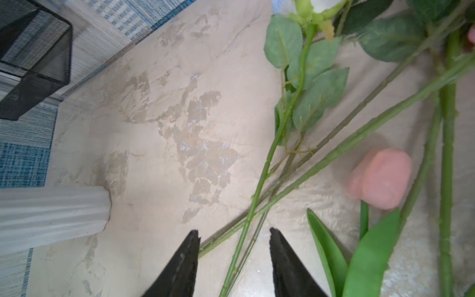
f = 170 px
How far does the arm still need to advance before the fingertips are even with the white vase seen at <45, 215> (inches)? Around 4.4 in.
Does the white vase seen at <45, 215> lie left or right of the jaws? Left.
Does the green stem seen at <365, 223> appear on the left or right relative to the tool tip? Right.
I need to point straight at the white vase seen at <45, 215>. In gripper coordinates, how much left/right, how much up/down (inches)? 10.5 in left; 4.0 in down.
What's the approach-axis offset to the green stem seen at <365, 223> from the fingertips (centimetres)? Around 2.8 cm.
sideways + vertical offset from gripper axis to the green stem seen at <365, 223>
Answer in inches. 4.1 in right; 0.8 in down.
